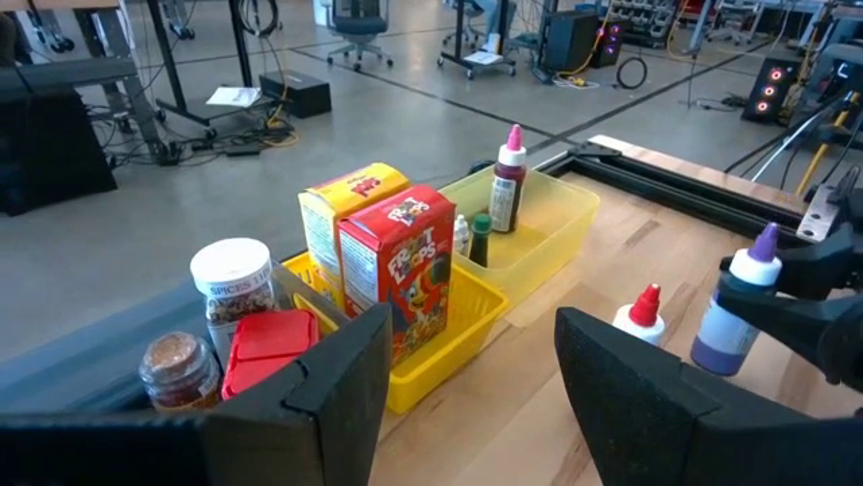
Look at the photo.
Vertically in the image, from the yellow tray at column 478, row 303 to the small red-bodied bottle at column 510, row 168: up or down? up
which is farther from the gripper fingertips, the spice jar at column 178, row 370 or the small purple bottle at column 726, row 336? the small purple bottle
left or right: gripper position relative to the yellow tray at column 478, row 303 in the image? left
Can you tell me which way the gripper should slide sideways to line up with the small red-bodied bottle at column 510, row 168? right
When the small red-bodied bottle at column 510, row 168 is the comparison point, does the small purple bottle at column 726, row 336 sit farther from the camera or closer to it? closer
